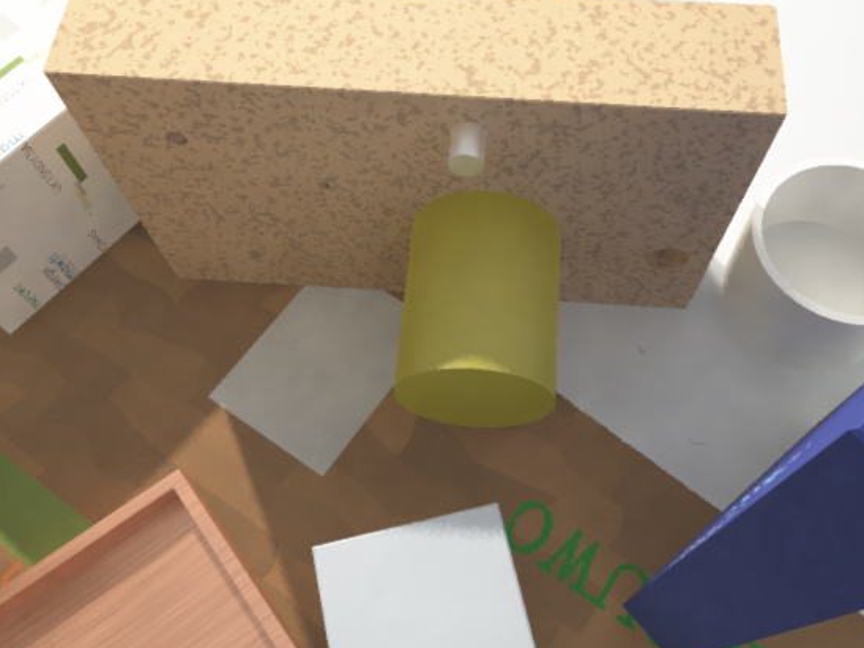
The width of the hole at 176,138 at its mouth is 0.7 centimetres.
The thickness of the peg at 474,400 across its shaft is 5.3 centimetres.
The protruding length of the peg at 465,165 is 1.2 centimetres.
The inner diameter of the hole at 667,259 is 1.5 centimetres.
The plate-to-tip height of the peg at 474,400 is 6.4 centimetres.
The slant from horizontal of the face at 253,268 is 90 degrees.
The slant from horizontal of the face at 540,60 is 0 degrees.
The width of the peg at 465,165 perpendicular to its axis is 1.0 centimetres.
